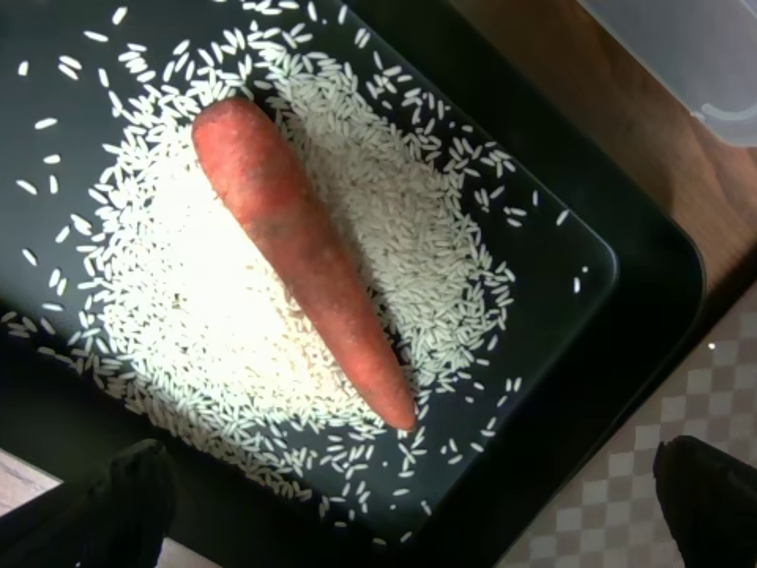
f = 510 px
If a pan meant to centre the carrot went the wrong way, which edge of the view would the carrot drift toward, right or left?
left
Nudging the carrot sideways with fingers on its right side in the camera's view: toward the gripper or away from the gripper?
away from the gripper
